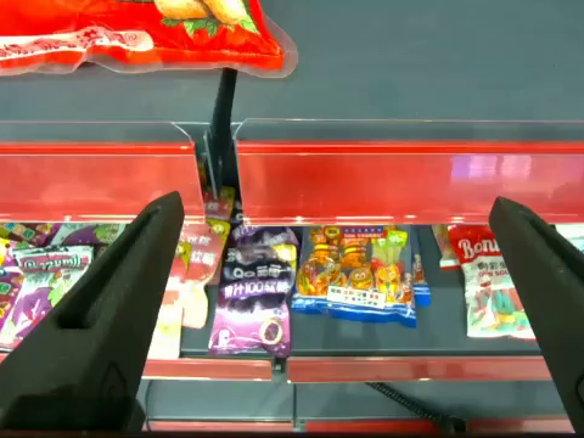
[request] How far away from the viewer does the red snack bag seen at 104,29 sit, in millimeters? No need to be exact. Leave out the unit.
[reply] 195
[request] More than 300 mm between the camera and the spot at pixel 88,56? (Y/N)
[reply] N
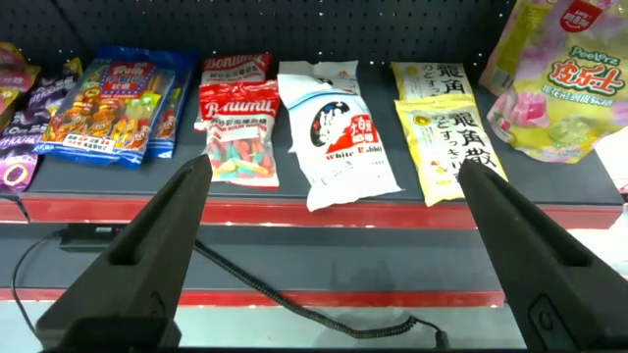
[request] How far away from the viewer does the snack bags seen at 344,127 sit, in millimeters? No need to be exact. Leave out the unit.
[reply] 452
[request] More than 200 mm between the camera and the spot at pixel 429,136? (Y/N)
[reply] Y
